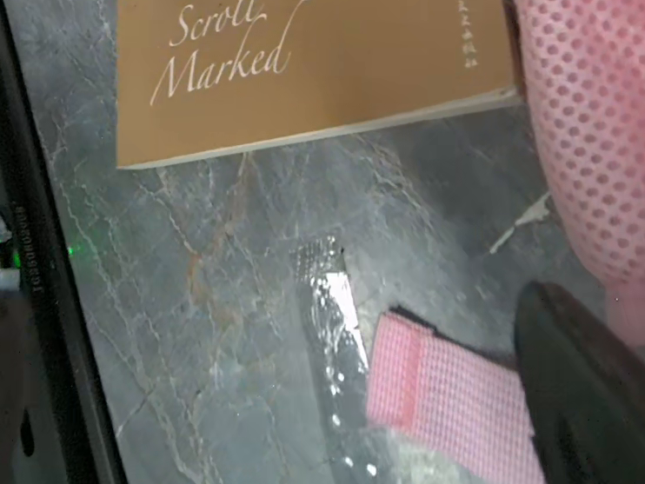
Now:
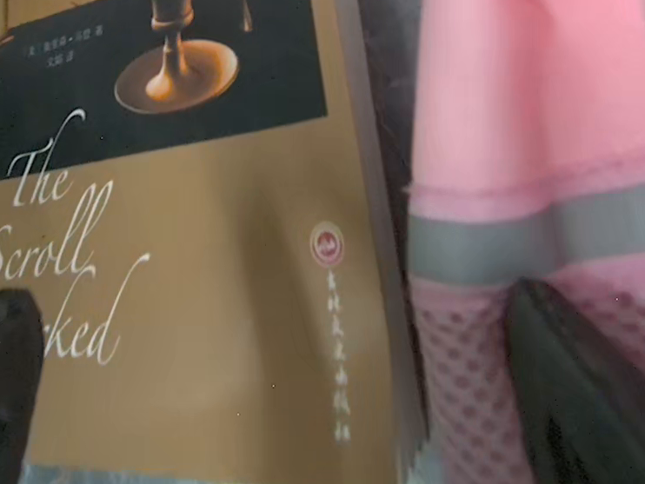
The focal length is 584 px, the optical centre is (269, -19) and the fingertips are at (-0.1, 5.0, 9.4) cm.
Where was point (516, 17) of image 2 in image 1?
out of view
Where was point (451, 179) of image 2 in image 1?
out of view
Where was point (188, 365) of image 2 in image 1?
[347, 56]
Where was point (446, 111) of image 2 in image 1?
out of view
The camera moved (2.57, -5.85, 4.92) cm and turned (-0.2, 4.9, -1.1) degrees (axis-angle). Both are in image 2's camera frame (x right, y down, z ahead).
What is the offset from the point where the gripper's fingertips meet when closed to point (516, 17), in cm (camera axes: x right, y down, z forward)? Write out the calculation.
Match in image 1: out of view, so can't triangulate
Depth by eye ≈ 10.4 cm
Right of the camera = (x - centre x) × depth / focal length = (516 - 269) × 10.4 / 584 = 4.4 cm
Down from the camera = (y - centre y) × depth / focal length = (17 - (-19)) × 10.4 / 584 = 0.6 cm
From the fingertips = (right, down, depth) - fingertips = (4.4, 0.6, 10.4) - (-0.1, 5.0, 9.4) = (4.5, -4.4, 1.0) cm
Between the fingers? no
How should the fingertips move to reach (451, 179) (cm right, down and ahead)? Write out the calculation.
Match in image 1: out of view, so can't triangulate
Depth by eye ≈ 10.0 cm
Right of the camera ≈ 3.1 cm
Down from the camera ≈ 3.2 cm
From the fingertips = (right, down, depth) - fingertips = (3.1, 3.2, 10.0) - (-0.1, 5.0, 9.4) = (3.2, -1.8, 0.6) cm
Between the fingers? maybe
